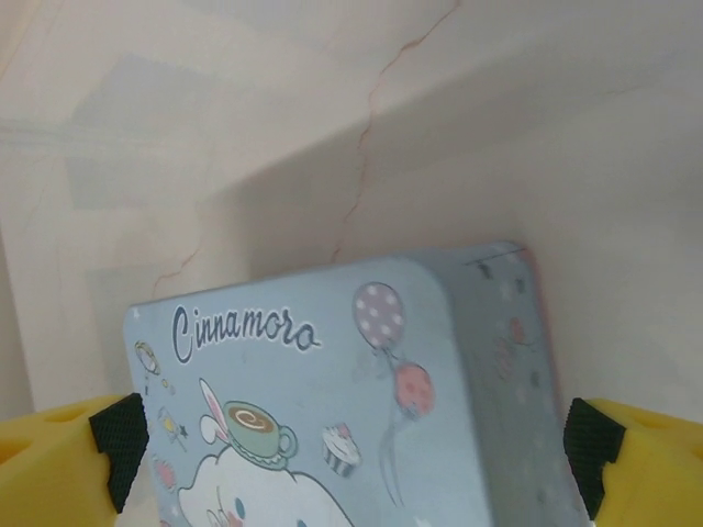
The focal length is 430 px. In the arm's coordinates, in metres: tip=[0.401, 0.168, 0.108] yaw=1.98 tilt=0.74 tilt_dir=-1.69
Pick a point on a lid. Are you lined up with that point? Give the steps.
Lid: at (330, 407)
Going straight down, the gripper lands at: (399, 391)
Offset right in the image ≈ -0.024 m
Offset up in the image ≈ -0.012 m
Image right, in the arm's axes = (cos(yaw), sin(yaw)) = (cos(1.98), sin(1.98)) = (-0.398, 0.917)
Image up, in the arm's axes = (-sin(yaw), cos(yaw)) = (-0.917, -0.398)
Move = offset right × image right + offset up × image up = -0.024 × (-0.398, 0.917) + (-0.012) × (-0.917, -0.398) = (0.021, -0.017) m
New position = tip + move = (0.401, 0.168) + (0.021, -0.017) = (0.422, 0.151) m
Distance to move = √(0.021² + (-0.017)²) = 0.027 m
Lined up (within 0.02 m)? 0.027 ≥ 0.02, so no
